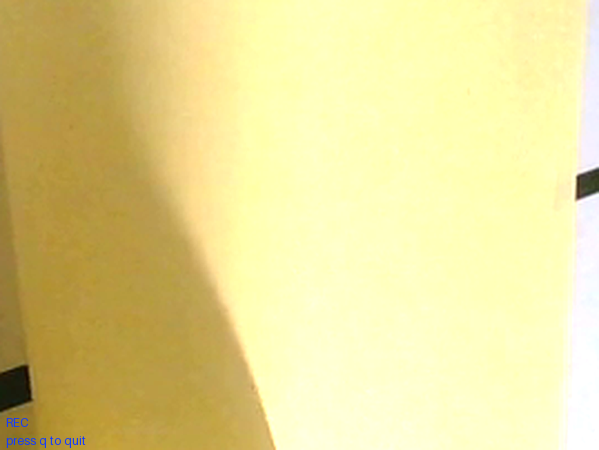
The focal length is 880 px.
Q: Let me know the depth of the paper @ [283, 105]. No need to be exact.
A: about 4 in
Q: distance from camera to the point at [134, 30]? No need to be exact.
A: about 3 in
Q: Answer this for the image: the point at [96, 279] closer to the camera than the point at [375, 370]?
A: yes
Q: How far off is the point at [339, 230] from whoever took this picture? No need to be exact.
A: about 4 in
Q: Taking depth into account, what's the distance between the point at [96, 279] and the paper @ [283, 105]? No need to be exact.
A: about 1 in
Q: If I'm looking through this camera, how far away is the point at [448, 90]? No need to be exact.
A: about 4 in
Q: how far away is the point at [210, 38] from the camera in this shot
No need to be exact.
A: about 3 in
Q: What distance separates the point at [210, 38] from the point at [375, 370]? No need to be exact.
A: about 2 in
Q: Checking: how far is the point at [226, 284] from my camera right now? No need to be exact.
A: about 4 in
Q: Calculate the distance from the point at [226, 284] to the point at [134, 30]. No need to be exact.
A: about 1 in
